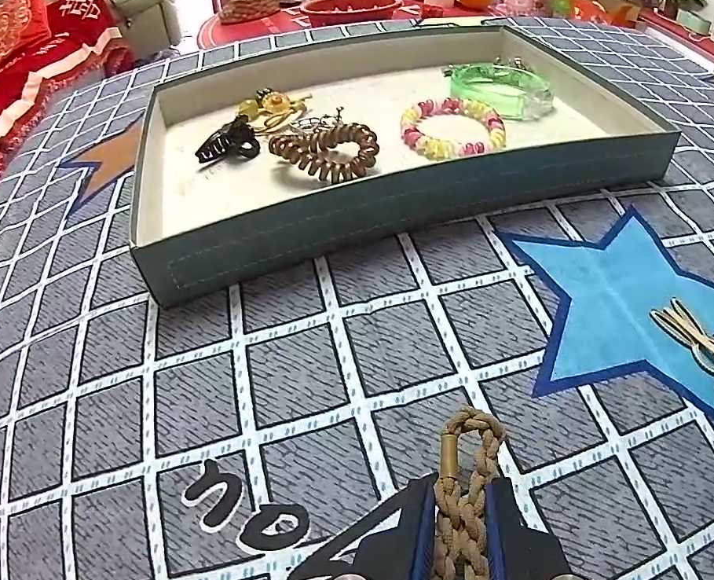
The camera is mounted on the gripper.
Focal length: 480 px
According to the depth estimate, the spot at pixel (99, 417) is 16.7 cm from the camera.
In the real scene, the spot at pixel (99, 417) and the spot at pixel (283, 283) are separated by 9.4 cm, point to point.
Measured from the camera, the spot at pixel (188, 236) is 18.1 cm away.
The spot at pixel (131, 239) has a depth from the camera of 18.1 cm.
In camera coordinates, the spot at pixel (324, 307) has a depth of 19.2 cm.
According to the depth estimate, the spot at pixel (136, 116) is 37.1 cm from the camera.
